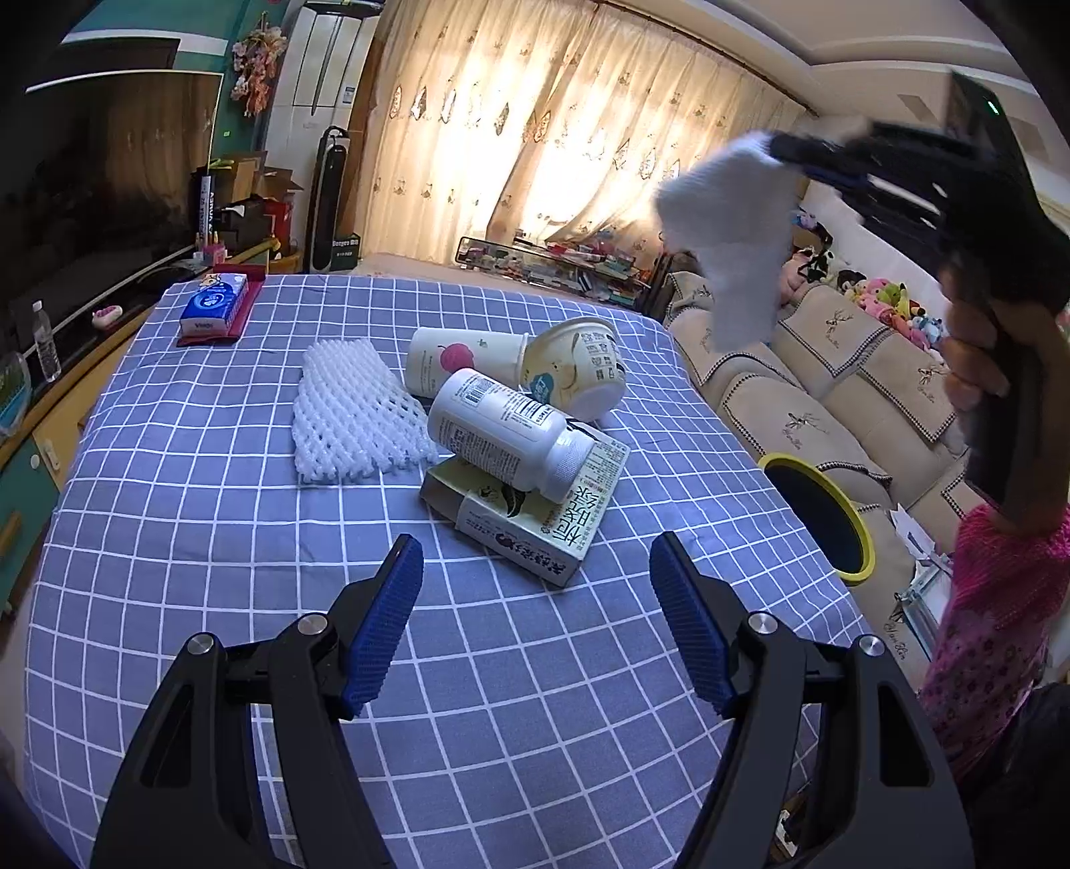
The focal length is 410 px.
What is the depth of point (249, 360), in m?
0.29
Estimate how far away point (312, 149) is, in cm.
165.0
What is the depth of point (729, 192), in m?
0.18
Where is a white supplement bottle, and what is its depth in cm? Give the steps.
Position in the image: (510, 436)
Opposite edges: (436, 397), (578, 471)
Apparent span = sqrt((578 - 436)^2 + (471 - 397)^2) = 160 px
Physical span ≈ 8.2 cm
Depth = focal length * physical span / apparent span = 410 * 8.2 / 160 = 21.0 cm
